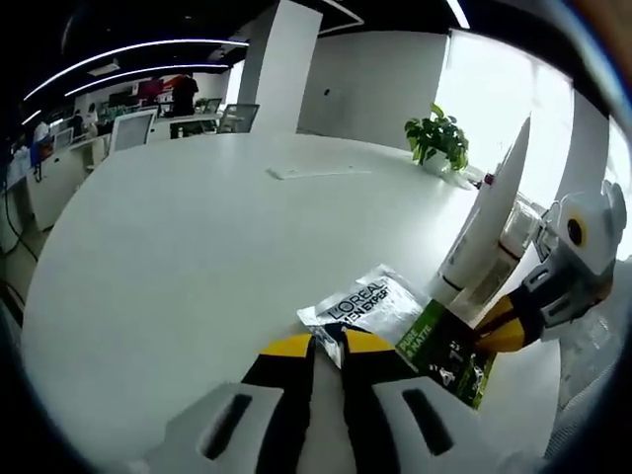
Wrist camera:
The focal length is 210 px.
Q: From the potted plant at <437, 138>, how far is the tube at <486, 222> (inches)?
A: roughly 36.6 inches
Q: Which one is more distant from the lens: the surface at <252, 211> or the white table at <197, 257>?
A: It would be the surface at <252, 211>.
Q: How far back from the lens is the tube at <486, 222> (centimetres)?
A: Depth: 12.0 centimetres.
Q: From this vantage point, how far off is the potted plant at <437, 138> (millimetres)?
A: About 799 millimetres.
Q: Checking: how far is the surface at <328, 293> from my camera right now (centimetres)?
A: About 16.6 centimetres from the camera.
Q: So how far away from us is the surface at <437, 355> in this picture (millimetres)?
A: It's roughly 121 millimetres from the lens.
